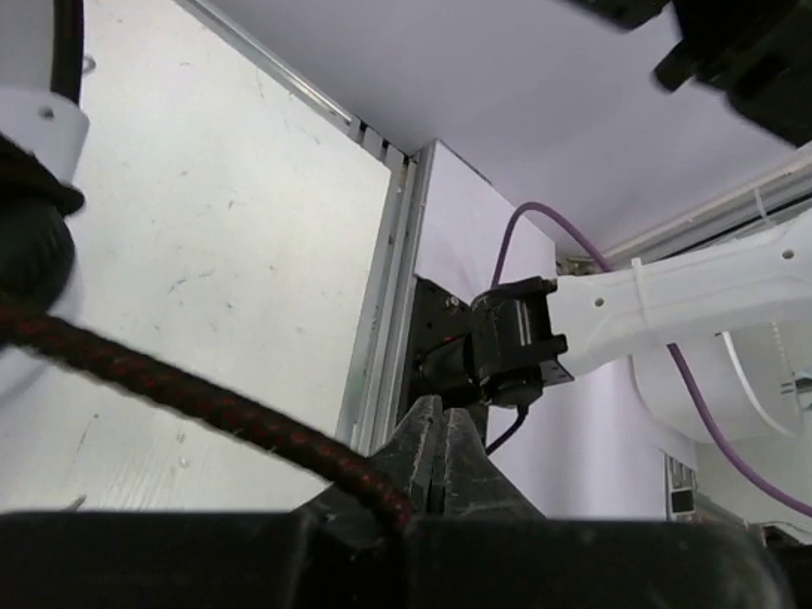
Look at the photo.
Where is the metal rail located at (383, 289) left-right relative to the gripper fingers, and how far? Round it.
About 7 cm to the left, I think.

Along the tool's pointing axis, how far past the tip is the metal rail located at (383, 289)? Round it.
That'd be 30 cm.

